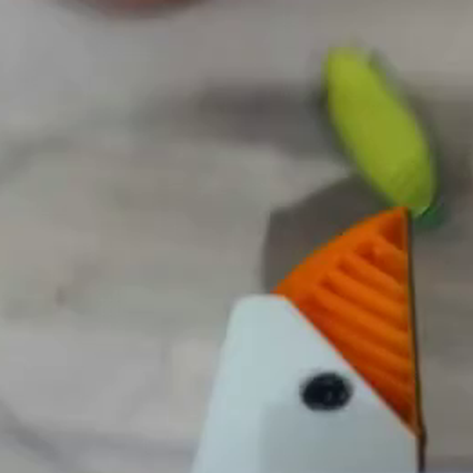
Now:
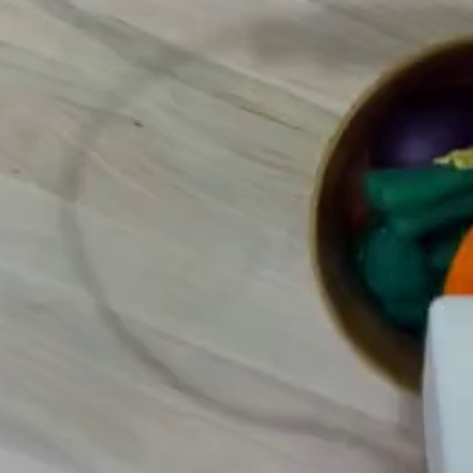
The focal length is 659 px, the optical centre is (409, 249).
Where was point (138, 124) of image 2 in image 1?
out of view
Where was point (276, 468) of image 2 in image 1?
out of view
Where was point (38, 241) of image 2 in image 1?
out of view
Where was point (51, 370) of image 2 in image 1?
out of view
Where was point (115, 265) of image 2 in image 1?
out of view
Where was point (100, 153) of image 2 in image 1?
out of view
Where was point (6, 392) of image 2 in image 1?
out of view
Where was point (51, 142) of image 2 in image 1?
out of view
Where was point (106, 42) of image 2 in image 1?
out of view
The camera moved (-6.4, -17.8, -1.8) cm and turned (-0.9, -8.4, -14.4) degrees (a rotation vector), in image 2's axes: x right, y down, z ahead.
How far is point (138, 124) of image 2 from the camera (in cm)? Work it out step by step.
Same point in image 1: out of view, so can't triangulate
Estimated depth ~ 35.4 cm
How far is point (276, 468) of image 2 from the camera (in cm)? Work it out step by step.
Same point in image 1: out of view, so can't triangulate
Estimated depth ~ 34.7 cm
